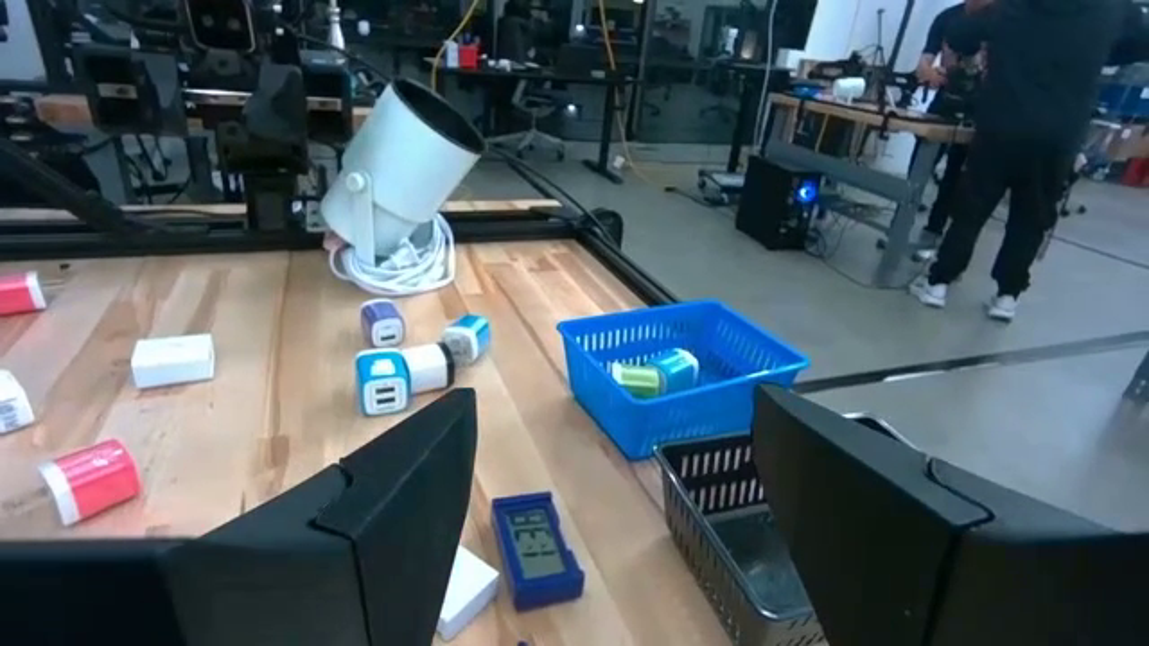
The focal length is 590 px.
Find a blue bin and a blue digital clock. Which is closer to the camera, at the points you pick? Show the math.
Blue bin: pixel (744, 357), depth ~ 46.3 cm
Blue digital clock: pixel (541, 564), depth ~ 29.8 cm
Compare the depths: 29.8 < 46.3
Answer: blue digital clock
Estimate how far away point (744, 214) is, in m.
3.727
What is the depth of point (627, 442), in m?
0.382
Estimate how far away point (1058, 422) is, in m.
2.130
